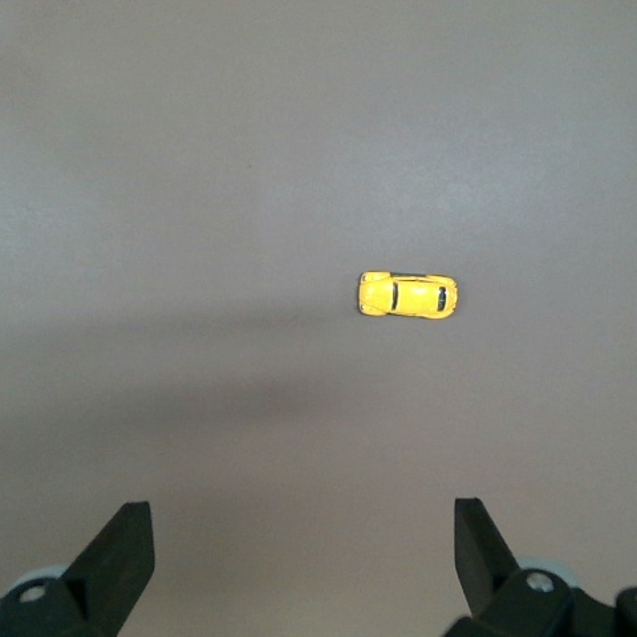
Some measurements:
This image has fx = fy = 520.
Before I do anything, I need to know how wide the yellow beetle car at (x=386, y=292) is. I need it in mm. roughly 44 mm
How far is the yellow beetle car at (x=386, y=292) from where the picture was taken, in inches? roughly 21 in
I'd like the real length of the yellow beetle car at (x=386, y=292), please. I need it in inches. roughly 4 in
